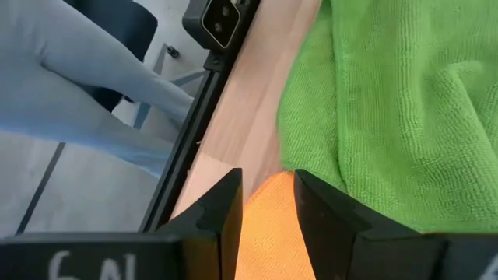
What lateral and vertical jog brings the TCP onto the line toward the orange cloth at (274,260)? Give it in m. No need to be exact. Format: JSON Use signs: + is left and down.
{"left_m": -0.01, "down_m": 0.09}

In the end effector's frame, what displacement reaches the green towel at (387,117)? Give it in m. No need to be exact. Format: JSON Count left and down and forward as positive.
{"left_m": -0.09, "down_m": -0.01, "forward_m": 0.08}

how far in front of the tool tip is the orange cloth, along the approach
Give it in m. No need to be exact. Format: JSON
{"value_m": 0.04}

